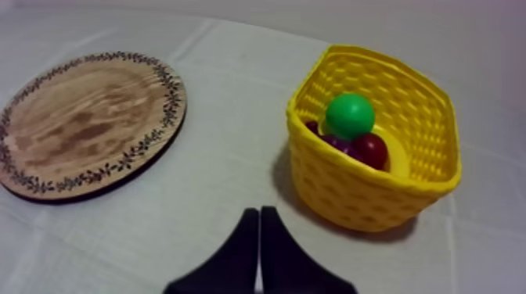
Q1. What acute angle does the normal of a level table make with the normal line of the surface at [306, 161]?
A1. 80°

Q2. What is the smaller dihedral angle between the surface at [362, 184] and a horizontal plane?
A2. 80°

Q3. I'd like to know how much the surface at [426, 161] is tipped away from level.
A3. 75°

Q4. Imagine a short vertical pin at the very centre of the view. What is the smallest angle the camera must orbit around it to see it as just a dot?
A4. 44°

